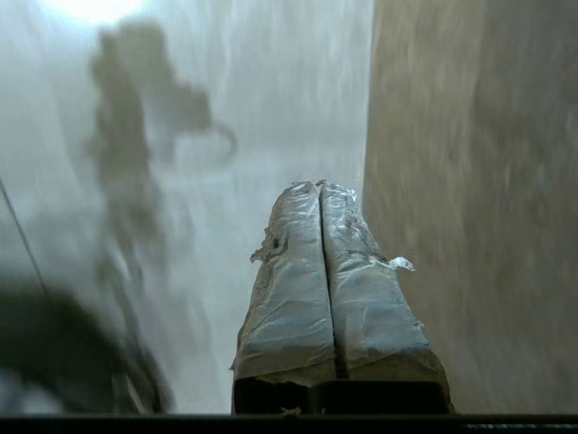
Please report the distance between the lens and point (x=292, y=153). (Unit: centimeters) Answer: ~58.9 cm.
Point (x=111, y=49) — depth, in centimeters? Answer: ~44.3 cm.
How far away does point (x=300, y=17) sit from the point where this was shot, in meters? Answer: ~0.505 m.
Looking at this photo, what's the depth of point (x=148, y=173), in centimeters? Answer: ~51.6 cm.
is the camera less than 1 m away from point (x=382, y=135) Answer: Yes.
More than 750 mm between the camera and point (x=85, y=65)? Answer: No.
